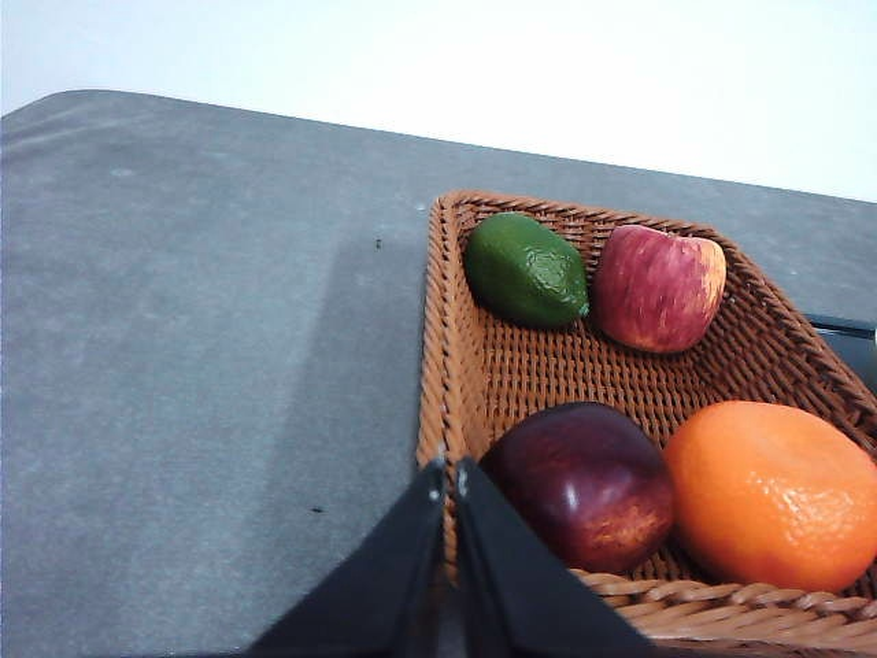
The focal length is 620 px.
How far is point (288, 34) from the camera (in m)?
0.64
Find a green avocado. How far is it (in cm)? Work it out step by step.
Location: (528, 272)
Opposite edges: (468, 237), (587, 312)
Size in the image = sqrt((587 - 468)**2 + (312 - 237)**2) = 141 px
True size ~ 8.3 cm
Depth = focal length * true size / size in the image = 620 * 8.3 / 141 = 36.5 cm
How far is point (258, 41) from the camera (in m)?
0.65
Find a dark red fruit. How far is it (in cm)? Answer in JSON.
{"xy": [588, 484], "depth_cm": 19.8}
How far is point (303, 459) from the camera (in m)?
0.28
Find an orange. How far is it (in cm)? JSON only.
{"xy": [774, 492], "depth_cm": 20.8}
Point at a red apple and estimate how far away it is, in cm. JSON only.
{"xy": [657, 285], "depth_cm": 33.2}
